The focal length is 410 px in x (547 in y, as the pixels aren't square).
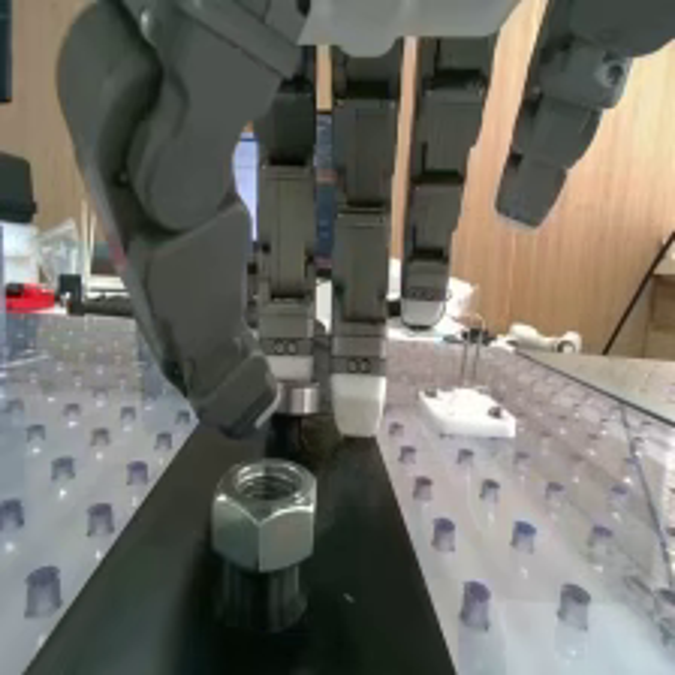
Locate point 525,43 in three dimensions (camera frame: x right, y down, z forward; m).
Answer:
(1.108, -1.329, 2.466)

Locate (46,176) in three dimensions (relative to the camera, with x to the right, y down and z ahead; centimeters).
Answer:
(-180.8, -73.8, 250.6)

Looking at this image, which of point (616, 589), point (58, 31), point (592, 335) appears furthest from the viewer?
point (592, 335)

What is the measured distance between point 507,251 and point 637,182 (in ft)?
3.178

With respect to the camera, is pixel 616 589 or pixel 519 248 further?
pixel 519 248

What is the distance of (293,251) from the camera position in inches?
6.11

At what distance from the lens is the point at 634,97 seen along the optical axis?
2.634 m

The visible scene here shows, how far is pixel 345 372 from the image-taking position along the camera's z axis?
154 millimetres

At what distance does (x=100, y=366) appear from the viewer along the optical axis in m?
0.249

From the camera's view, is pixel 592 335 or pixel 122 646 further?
pixel 592 335

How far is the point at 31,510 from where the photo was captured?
11.4 centimetres

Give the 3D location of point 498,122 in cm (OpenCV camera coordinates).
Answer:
(95.0, -97.7, 248.6)

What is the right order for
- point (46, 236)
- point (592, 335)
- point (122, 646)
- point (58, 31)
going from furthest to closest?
point (592, 335) → point (58, 31) → point (46, 236) → point (122, 646)

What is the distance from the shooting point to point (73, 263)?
110.9 cm

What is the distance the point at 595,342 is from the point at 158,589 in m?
3.213

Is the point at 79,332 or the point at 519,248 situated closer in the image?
the point at 79,332

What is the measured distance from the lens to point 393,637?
0.238ft

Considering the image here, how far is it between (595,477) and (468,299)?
1059 mm

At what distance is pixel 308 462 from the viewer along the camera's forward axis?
13.3 cm

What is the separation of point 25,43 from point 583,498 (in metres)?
3.272

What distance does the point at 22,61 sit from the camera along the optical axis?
2.427 m

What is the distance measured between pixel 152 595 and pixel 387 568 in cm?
4.7

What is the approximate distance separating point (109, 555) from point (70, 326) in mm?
324
